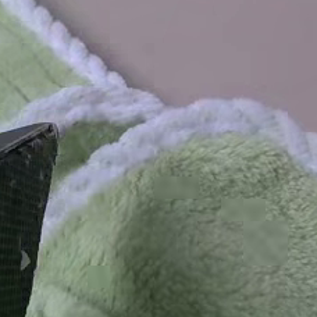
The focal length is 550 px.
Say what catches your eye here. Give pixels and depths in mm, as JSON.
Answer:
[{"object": "towel", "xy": [214, 264], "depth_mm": 115}]

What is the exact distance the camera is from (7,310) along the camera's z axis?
0.266 ft

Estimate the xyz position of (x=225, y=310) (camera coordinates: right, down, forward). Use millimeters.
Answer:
(14, 30, 111)

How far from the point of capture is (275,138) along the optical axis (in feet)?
0.446

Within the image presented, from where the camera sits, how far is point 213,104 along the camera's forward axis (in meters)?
0.143

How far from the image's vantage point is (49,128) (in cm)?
10.1

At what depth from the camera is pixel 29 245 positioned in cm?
9.0

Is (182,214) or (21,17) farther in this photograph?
(21,17)

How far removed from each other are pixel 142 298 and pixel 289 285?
0.030 m

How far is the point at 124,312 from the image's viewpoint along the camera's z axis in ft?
0.368

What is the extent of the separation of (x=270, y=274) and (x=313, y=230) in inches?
0.58

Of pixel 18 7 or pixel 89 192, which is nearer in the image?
pixel 89 192

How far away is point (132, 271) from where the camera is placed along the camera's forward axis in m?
0.115

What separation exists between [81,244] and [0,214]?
1.61 inches

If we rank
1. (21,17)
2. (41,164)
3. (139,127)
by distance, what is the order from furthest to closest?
(21,17), (139,127), (41,164)

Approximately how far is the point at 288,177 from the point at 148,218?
3.4 cm

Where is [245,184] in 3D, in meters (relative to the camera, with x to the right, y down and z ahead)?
(0.019, 0.006, 0.121)

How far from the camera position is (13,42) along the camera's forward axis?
18.3 centimetres
